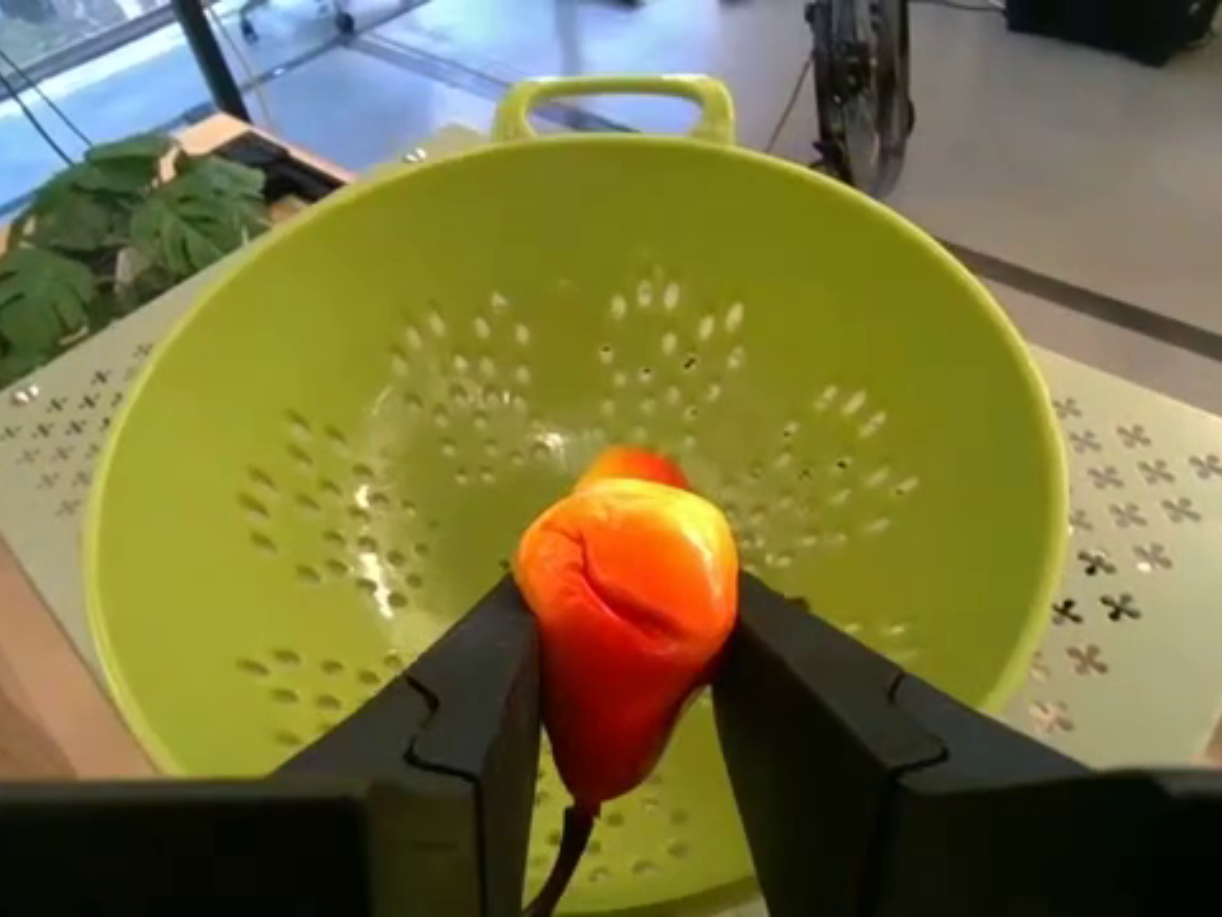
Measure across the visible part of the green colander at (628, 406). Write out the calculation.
True size ≈ 15.2 cm
Edge pixels: (109, 453), (1032, 370)
Size in pixels = √((1032 - 109)² + (453 - 370)²) = 927 px
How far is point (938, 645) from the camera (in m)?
0.129
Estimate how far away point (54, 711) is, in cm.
36.7
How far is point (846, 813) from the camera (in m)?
0.065
